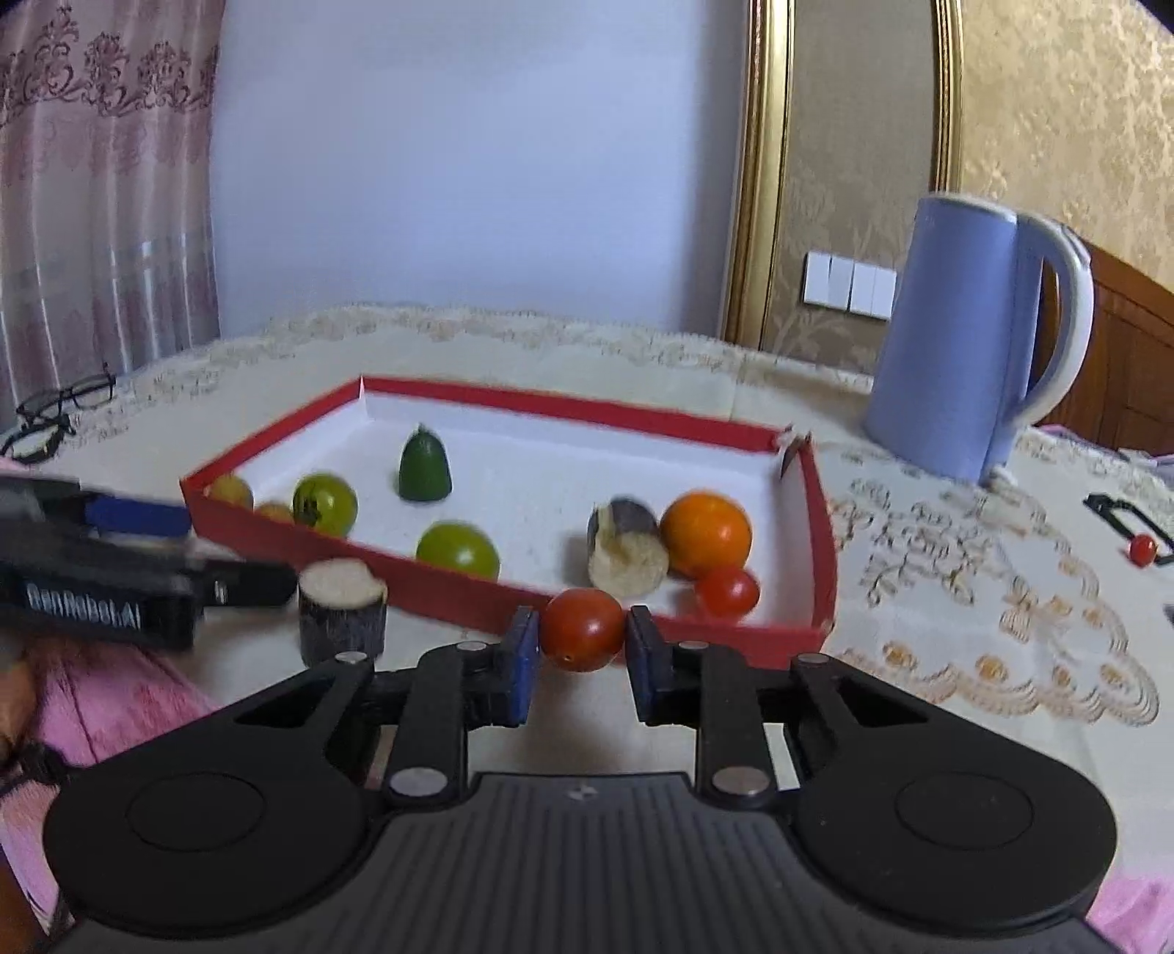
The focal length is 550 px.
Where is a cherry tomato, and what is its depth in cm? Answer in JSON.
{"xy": [580, 634], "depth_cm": 13.4}
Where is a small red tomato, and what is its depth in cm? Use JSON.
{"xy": [727, 591], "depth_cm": 21.2}
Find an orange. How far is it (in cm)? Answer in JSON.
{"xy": [706, 534], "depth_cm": 23.4}
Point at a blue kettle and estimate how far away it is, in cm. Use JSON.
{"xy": [952, 402], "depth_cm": 35.6}
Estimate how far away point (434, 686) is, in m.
0.080
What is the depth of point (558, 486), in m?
0.316
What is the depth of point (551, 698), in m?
0.185
